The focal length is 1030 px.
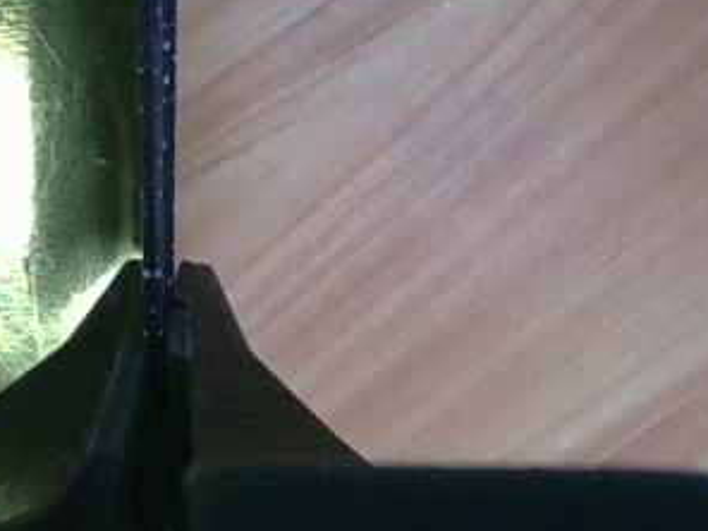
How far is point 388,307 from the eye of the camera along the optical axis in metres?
0.241

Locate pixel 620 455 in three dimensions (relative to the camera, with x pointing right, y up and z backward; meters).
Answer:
(0.063, -0.045, -0.267)

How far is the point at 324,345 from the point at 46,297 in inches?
3.14

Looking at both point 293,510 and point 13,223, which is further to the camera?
point 13,223

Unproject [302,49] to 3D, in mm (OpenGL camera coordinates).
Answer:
(-11, 46, -216)

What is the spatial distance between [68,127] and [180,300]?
59 millimetres

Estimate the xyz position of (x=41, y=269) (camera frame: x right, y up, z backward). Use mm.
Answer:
(-55, -1, -176)

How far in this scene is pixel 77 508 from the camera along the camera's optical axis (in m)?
0.063

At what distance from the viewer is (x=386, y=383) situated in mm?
249

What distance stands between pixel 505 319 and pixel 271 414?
0.532 feet

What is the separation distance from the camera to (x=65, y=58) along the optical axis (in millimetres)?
164

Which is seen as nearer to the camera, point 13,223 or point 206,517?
point 206,517

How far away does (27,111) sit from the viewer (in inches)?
6.55

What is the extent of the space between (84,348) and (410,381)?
0.494 ft

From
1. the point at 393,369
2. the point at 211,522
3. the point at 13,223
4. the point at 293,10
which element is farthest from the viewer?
the point at 393,369

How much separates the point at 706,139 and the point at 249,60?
10.4 centimetres

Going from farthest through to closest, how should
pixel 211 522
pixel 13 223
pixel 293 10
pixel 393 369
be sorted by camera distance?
1. pixel 393 369
2. pixel 293 10
3. pixel 13 223
4. pixel 211 522

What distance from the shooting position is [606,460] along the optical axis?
267 mm

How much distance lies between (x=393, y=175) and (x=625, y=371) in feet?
0.250

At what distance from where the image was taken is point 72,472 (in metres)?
0.073

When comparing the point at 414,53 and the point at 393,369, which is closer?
the point at 414,53

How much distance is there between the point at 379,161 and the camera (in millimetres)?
228

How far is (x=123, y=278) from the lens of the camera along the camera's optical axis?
132mm
